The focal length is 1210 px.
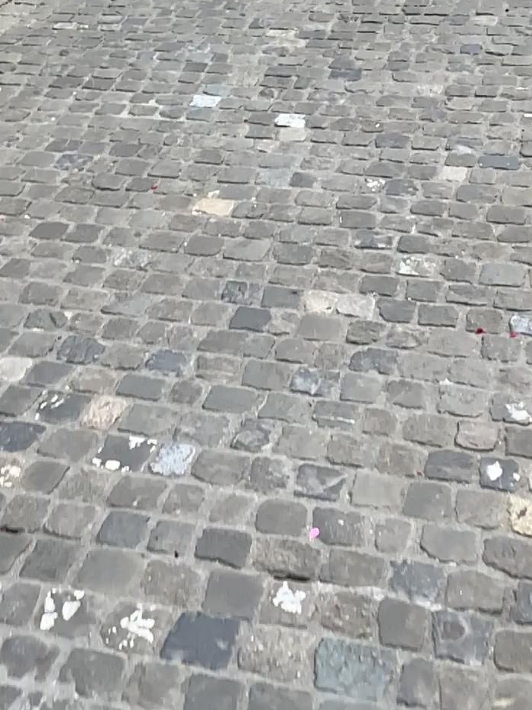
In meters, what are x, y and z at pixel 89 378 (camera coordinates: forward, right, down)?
(2.59, -0.38, 0.05)

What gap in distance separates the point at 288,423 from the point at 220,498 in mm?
254

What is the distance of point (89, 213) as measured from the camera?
3.24m

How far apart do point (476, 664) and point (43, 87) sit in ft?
9.02

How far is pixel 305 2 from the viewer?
4734 mm

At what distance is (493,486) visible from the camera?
228 cm

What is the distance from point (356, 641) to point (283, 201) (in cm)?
156

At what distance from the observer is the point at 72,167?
11.5 ft

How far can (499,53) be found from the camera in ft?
13.7

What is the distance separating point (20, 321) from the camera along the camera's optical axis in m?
2.79

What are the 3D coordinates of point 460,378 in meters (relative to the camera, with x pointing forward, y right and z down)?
(2.56, 0.40, 0.05)

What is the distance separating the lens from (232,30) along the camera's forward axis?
4479mm

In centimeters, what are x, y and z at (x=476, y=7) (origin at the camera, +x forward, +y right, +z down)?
(459, 81, -133)

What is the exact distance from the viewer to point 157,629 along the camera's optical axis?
1.99 metres

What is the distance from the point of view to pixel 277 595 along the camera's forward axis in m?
2.05
